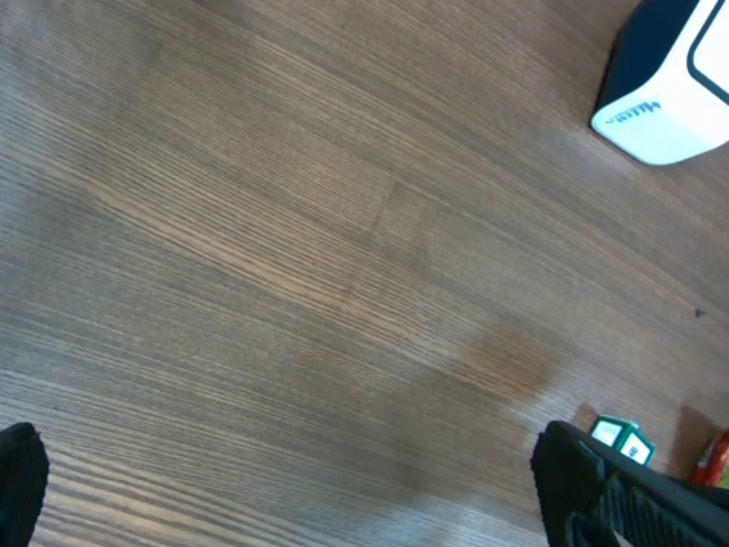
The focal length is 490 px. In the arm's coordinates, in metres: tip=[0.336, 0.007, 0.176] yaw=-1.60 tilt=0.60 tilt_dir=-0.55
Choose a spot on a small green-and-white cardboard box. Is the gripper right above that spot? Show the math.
Small green-and-white cardboard box: pixel (617, 432)
Spot straight below the gripper: (179, 353)
Error right in the picture ≈ 0.318 m
Error up in the picture ≈ -0.066 m
Picture right, in the arm's axes = (cos(yaw), sin(yaw)) = (cos(-1.60), sin(-1.60)) = (-0.029, -1.000)
Picture up, in the arm's axes = (-sin(yaw), cos(yaw)) = (1.000, -0.029)
Move = error right * picture right + error up * picture up = 0.318 * (-0.029, -1.000) + (-0.066) * (1.000, -0.029) = (-0.075, -0.316) m
Goal = tip + move = (0.336, 0.007) + (-0.075, -0.316) = (0.261, -0.309) m
Distance to move = sqrt((-0.075)^2 + (-0.316)^2) = 0.325 m
Lined up (within 0.02 m)? 0.325 >= 0.02, so no
